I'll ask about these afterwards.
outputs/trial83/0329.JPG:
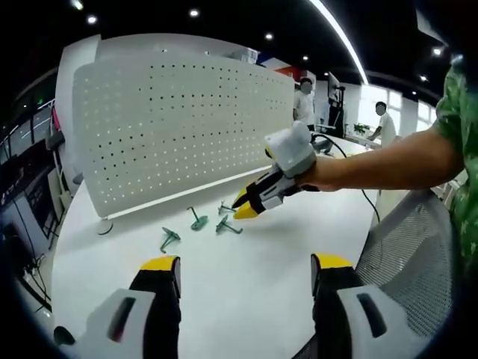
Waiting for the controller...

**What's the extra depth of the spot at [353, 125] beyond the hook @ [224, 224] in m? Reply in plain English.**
The additional distance from the camera to the spot at [353, 125], beyond the hook @ [224, 224], is 2.772 m.

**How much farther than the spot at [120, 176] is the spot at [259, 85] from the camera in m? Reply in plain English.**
Measured from the camera, the spot at [259, 85] sits behind the spot at [120, 176] by 0.152 m.

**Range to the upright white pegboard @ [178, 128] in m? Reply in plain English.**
The range from the camera to the upright white pegboard @ [178, 128] is 0.336 m.

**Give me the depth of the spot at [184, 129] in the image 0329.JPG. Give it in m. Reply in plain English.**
Looking through the camera, the spot at [184, 129] in the image 0329.JPG is about 0.345 m away.

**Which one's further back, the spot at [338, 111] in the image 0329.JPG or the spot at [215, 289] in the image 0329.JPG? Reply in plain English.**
Comparing the spot at [338, 111] in the image 0329.JPG with the spot at [215, 289] in the image 0329.JPG, the object at greater depth is the spot at [338, 111] in the image 0329.JPG.

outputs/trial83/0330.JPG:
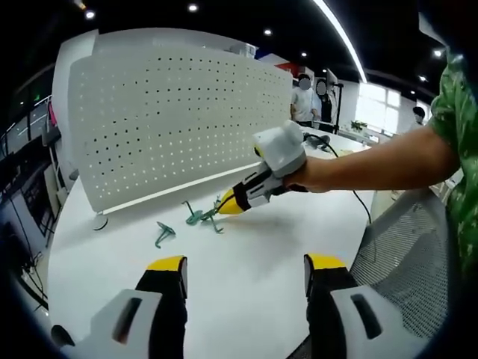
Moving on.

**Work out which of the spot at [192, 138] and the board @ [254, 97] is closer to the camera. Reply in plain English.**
Of the board @ [254, 97] and the spot at [192, 138], the one nearer the lens is the spot at [192, 138].

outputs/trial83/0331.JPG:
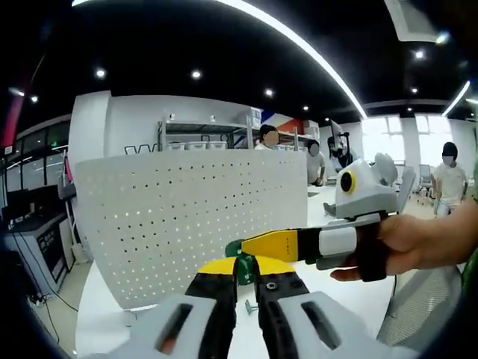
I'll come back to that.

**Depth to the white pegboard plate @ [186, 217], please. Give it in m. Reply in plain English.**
The scene depth at the white pegboard plate @ [186, 217] is 0.325 m.

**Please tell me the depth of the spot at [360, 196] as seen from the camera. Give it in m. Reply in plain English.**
In camera coordinates, the spot at [360, 196] has a depth of 0.131 m.

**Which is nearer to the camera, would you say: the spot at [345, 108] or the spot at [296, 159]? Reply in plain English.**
Depth-wise, of the spot at [345, 108] and the spot at [296, 159], the nearer is the spot at [296, 159].

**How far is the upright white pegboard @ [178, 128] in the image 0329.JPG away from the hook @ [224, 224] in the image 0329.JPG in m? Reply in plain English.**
Measured point to point, the upright white pegboard @ [178, 128] in the image 0329.JPG and the hook @ [224, 224] in the image 0329.JPG are 0.242 m apart.

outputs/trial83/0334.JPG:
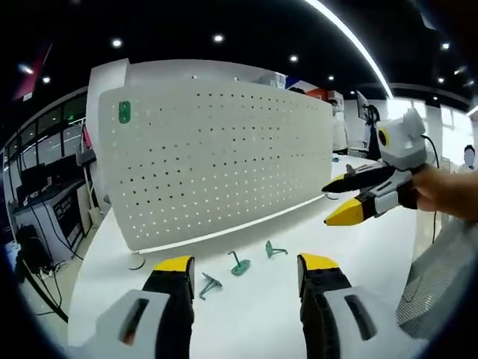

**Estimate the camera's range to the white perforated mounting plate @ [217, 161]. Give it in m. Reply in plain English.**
The camera's distance to the white perforated mounting plate @ [217, 161] comes out to 0.339 m.

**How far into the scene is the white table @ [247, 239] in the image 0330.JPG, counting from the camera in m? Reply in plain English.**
Along the camera's viewing axis, the white table @ [247, 239] in the image 0330.JPG is 0.270 m out.

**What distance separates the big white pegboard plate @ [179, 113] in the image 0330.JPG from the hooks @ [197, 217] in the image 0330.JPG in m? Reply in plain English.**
The 3D distance between the big white pegboard plate @ [179, 113] in the image 0330.JPG and the hooks @ [197, 217] in the image 0330.JPG comes to 0.239 m.

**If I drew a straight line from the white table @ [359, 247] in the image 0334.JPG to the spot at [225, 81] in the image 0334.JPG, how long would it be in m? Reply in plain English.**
The actual distance between the white table @ [359, 247] in the image 0334.JPG and the spot at [225, 81] in the image 0334.JPG is close to 0.490 m.

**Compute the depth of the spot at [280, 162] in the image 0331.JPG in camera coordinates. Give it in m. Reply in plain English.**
The scene depth at the spot at [280, 162] in the image 0331.JPG is 0.493 m.

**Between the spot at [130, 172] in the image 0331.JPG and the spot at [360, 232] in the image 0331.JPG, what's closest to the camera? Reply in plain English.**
Of the spot at [130, 172] in the image 0331.JPG and the spot at [360, 232] in the image 0331.JPG, the shallower in depth is the spot at [360, 232] in the image 0331.JPG.

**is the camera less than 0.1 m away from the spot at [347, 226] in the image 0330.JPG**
no

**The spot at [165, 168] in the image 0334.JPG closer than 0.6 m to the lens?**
yes

